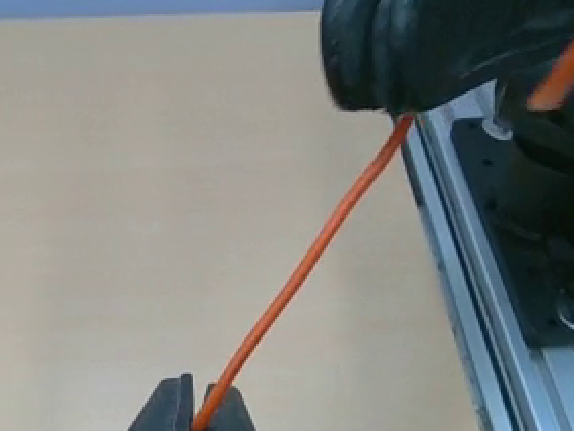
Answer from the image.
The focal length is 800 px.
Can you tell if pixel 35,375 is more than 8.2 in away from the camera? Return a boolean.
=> True
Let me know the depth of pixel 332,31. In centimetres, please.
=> About 11.1 cm.
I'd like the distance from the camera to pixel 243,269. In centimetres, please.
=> About 49.2 cm.
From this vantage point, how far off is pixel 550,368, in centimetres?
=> About 44.8 cm.
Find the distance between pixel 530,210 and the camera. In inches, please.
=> About 19.5 in.
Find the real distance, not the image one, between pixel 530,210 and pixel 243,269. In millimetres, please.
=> About 178 mm.
